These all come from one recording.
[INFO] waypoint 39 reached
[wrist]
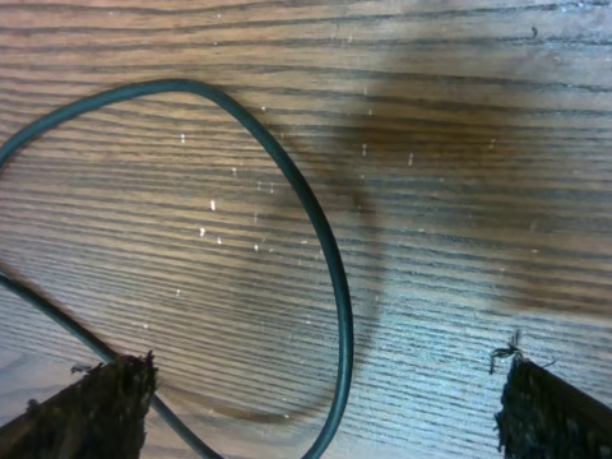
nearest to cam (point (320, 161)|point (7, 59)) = point (320, 161)
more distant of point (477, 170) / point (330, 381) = point (330, 381)
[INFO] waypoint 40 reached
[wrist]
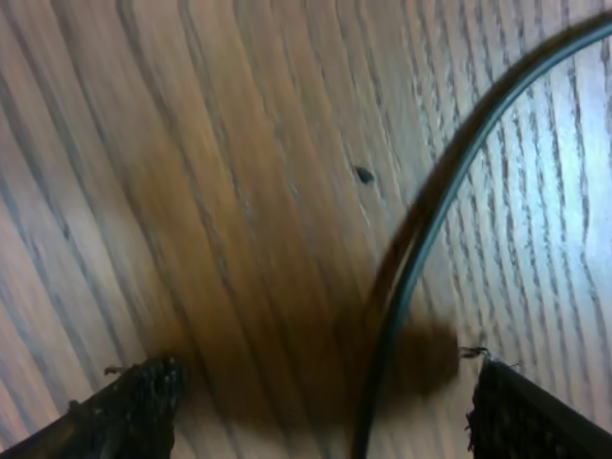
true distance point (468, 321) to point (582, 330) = 1.2 inches
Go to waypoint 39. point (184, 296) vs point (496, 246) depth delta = 1.8 inches
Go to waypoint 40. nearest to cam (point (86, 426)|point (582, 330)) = point (86, 426)
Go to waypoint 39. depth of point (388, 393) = 5.2 inches
